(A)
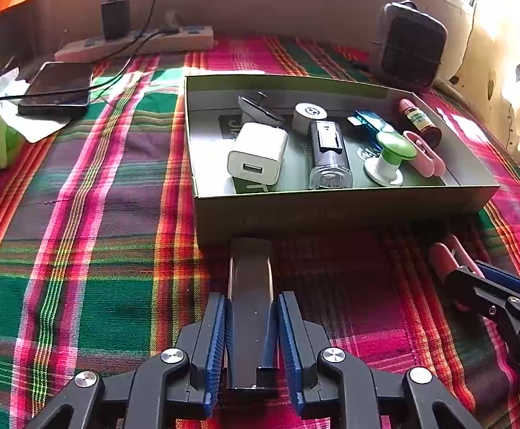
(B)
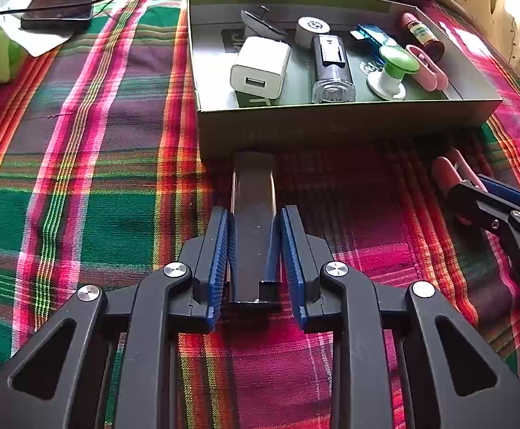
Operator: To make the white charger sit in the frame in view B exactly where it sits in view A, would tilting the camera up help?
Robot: yes
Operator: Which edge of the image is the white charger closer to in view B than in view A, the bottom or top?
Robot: top
